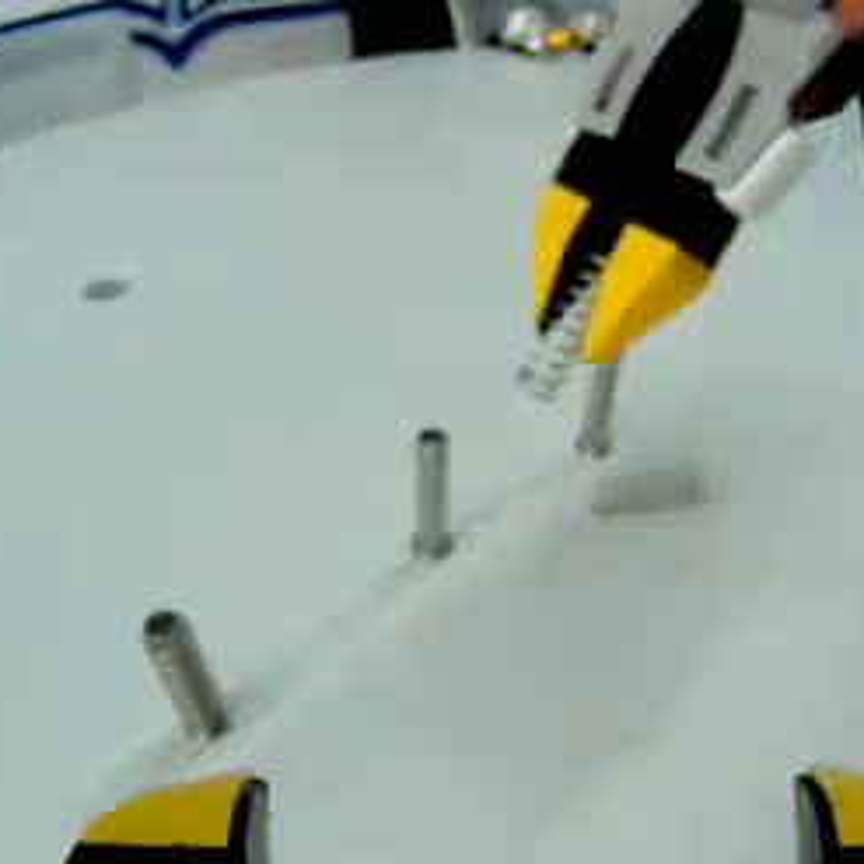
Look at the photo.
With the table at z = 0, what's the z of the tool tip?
The tips are 11.1 centimetres up.
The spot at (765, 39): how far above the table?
It's 20.9 centimetres up.
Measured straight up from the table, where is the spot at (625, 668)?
Its height is 0.0 centimetres.
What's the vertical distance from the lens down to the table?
The camera is at 22.7 centimetres.
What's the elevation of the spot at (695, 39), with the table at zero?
Its height is 20.3 centimetres.
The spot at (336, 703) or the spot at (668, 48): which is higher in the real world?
The spot at (668, 48) is higher.
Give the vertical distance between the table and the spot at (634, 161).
It's 15.9 centimetres up.
